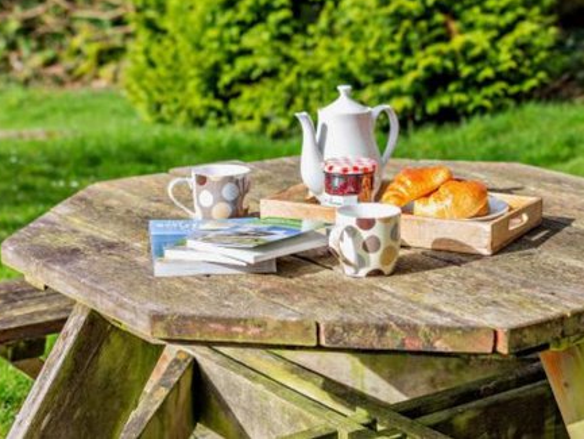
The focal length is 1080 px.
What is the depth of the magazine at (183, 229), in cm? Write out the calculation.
Edges: (151, 260), (276, 261)
Physical span: about 24.7 cm
Span in pixels = sqrt((276 - 151)^2 + (261 - 260)^2) = 125 px
Distance from the camera = focal length * physical span / span in pixels = 1080 * 24.7 / 125 = 213.4 cm
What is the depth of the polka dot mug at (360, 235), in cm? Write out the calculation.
Edges: (364, 202), (364, 277)
Physical span: about 14.3 cm
Span in pixels = 277 - 202 = 75 px
Distance from the camera = focal length * physical span / span in pixels = 1080 * 14.3 / 75 = 205.9 cm
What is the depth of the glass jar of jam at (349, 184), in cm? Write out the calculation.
Edges: (323, 181), (375, 181)
Physical span: about 11.8 cm
Span in pixels = 375 - 323 = 52 px
Distance from the camera = focal length * physical span / span in pixels = 1080 * 11.8 / 52 = 245.1 cm
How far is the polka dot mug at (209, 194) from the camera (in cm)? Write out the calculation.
Edges: (166, 192), (249, 189)
Physical span: about 18.9 cm
Span in pixels = sqrt((249 - 166)^2 + (192 - 189)^2) = 83 px
Distance from the camera = focal length * physical span / span in pixels = 1080 * 18.9 / 83 = 245.9 cm
